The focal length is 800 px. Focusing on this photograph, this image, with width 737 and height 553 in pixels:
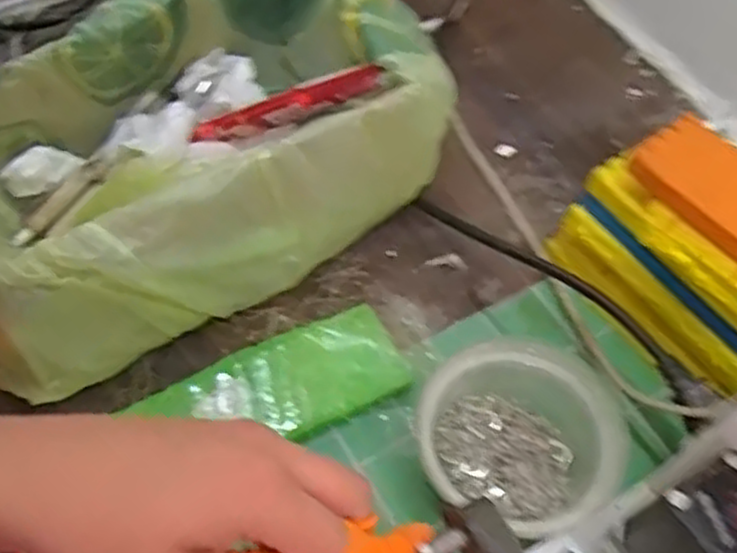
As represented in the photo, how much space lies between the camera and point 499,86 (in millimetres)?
584

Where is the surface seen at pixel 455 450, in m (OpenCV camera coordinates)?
(0.044, 0.089, 0.407)

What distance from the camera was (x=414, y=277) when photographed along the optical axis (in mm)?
498

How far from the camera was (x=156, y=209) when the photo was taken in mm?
371

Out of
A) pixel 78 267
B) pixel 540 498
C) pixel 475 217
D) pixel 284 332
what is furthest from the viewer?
pixel 475 217

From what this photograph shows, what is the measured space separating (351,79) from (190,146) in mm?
106

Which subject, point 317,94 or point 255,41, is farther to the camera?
point 255,41

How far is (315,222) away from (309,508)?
0.634ft

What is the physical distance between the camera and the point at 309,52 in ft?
1.557

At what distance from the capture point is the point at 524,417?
1.394 feet

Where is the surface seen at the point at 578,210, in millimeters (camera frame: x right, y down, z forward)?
(117, -36, 465)

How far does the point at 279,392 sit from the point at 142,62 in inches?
7.98

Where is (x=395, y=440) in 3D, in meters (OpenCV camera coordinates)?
(0.015, 0.090, 0.432)

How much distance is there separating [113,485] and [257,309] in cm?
21.3

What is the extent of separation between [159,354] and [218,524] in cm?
19.2

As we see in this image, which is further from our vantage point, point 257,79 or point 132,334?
point 257,79

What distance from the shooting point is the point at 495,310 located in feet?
1.601

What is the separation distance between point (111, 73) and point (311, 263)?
0.504 feet

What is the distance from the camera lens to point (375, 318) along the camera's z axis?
0.461 meters

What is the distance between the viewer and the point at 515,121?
0.570 metres

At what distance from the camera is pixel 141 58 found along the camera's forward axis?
1.488ft

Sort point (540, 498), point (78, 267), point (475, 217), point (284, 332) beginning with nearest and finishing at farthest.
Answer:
1. point (78, 267)
2. point (540, 498)
3. point (284, 332)
4. point (475, 217)

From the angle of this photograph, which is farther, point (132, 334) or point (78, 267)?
point (132, 334)
